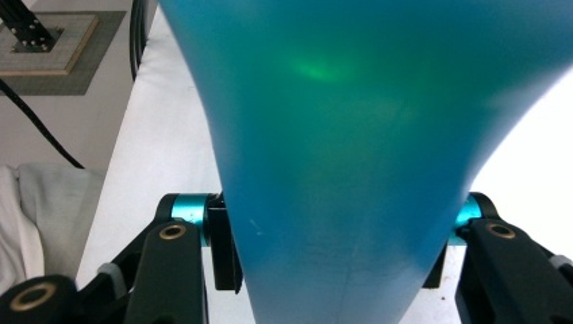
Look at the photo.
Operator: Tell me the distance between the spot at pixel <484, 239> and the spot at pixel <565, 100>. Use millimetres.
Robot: Close to 324 mm.
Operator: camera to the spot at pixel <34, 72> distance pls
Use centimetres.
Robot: Approximately 116.5 cm.
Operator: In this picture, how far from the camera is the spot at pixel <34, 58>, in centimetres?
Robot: It's about 119.7 cm away.
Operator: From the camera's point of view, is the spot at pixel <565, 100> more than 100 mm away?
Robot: Yes.
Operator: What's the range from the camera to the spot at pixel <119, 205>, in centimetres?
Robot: 22.9 cm.
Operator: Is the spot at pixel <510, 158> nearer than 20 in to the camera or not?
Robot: Yes.
